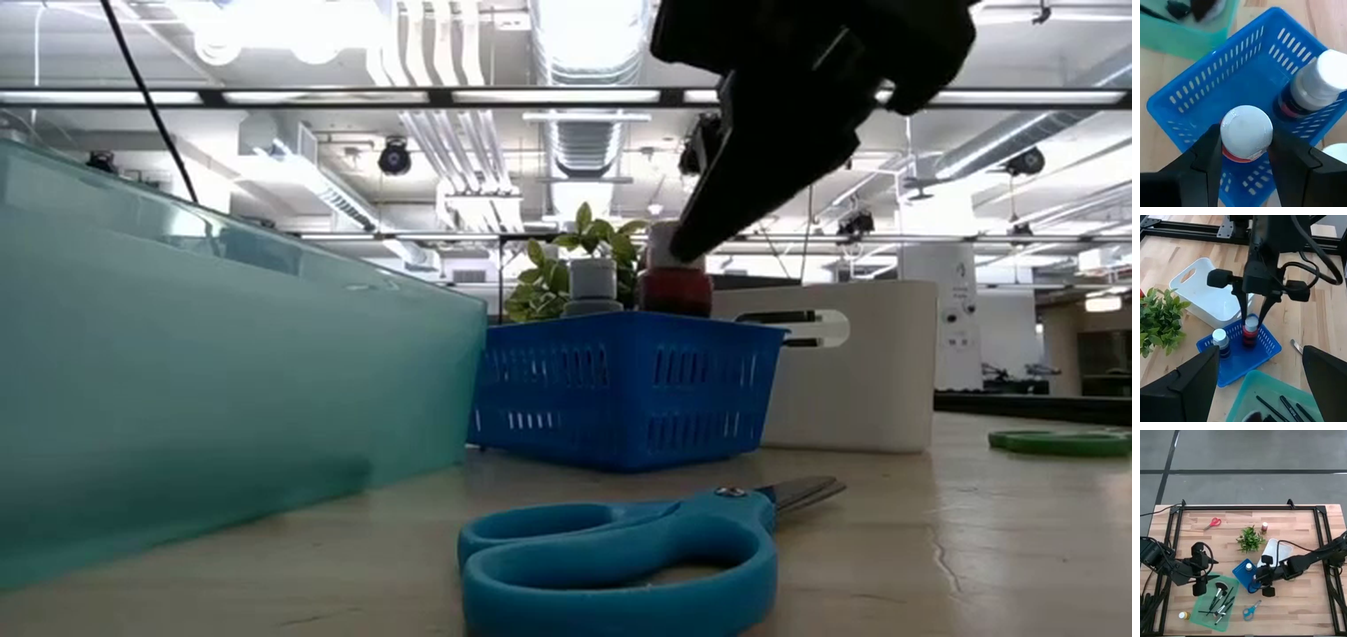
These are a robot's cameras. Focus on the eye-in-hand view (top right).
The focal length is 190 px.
Distance from camera to the white cap at 1245,127: does it exceed 7 cm?
Yes
Could you figure out which of point 1346,73 and point 1313,161 is farther away?
Point 1346,73 lies farther out.
From this vantage point, how far off is point 1216,12 (cm)?
23.5 cm from the camera.
At what distance from the camera does point 1178,105 appear (cm)?
Somewhere near 17.1 cm.
Am I right that point 1230,178 is closer to the camera than point 1163,17, or not?
Yes
Work out how far point 1141,100 is from the camera's viewpoint. Answer in cm.
That's 19.7 cm.
